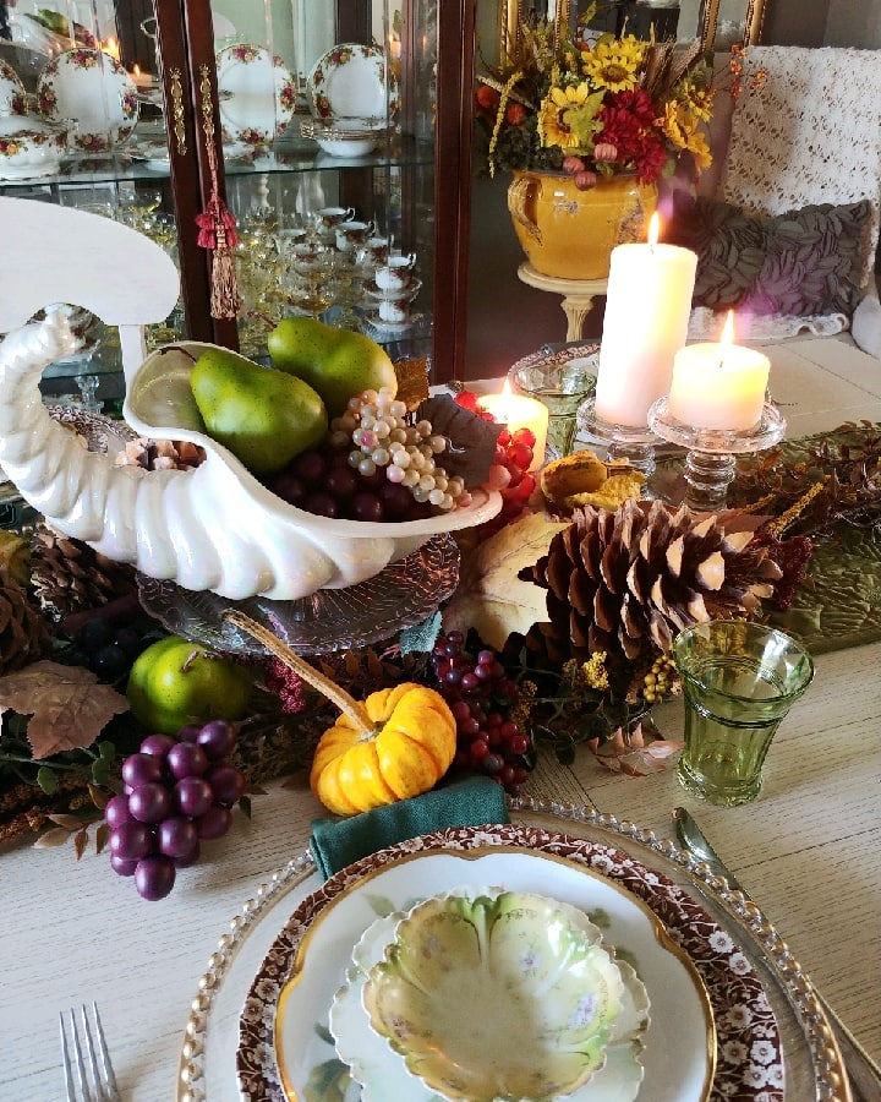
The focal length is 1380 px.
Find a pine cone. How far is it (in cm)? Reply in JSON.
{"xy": [644, 580], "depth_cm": 100.1}
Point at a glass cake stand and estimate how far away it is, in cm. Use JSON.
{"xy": [318, 609], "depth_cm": 102.4}
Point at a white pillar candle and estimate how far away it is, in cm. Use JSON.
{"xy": [641, 326], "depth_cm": 123.9}
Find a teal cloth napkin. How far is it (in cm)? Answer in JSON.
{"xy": [405, 820], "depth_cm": 90.3}
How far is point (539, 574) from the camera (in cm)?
102.6
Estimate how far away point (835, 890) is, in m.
0.907
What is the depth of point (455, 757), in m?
0.952
